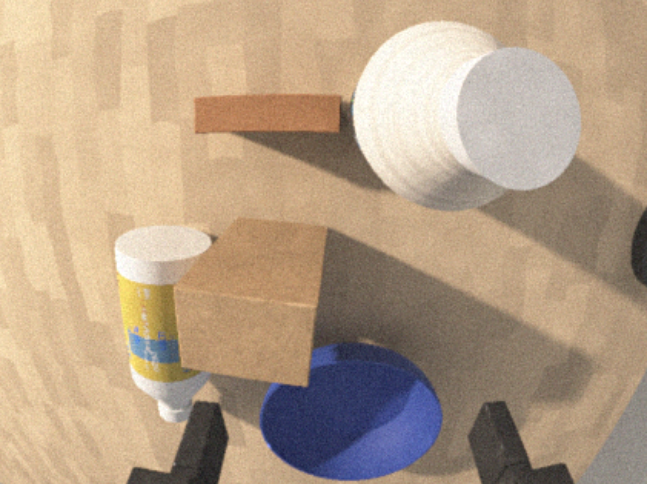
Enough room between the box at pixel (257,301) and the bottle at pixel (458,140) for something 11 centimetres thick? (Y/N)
N
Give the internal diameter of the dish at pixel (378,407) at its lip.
13 centimetres
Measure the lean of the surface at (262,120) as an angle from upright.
90°
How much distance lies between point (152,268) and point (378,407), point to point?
22 centimetres
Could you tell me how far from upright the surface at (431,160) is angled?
31°
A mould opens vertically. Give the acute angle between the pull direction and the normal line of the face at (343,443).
52°
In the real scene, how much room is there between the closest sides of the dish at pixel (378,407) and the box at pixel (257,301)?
3 centimetres
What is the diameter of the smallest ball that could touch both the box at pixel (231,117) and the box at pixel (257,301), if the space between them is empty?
6 centimetres
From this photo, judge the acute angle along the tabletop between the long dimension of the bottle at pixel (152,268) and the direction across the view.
82°
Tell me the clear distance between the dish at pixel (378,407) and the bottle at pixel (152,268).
5 centimetres
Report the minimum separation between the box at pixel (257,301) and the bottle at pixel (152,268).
1 centimetre
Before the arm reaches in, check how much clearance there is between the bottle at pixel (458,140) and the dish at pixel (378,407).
12 centimetres
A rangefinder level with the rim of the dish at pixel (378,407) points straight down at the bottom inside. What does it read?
4 centimetres
